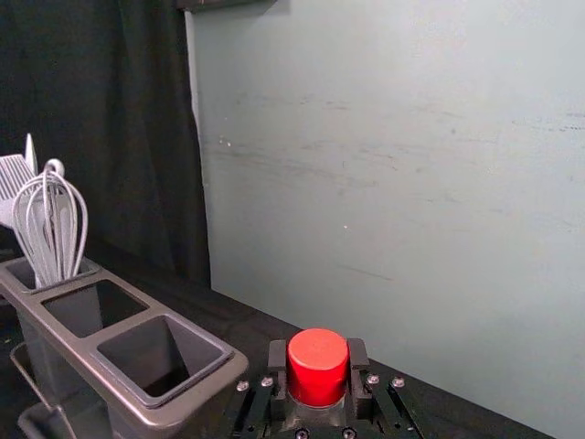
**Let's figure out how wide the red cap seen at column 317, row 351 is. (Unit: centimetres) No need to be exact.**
I'd say 2 centimetres.

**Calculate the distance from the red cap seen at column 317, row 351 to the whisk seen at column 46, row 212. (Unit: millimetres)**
Straight line: 225 millimetres.

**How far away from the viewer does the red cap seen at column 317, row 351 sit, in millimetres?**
147 millimetres.

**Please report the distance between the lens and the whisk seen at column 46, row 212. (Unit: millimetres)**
256 millimetres or so.

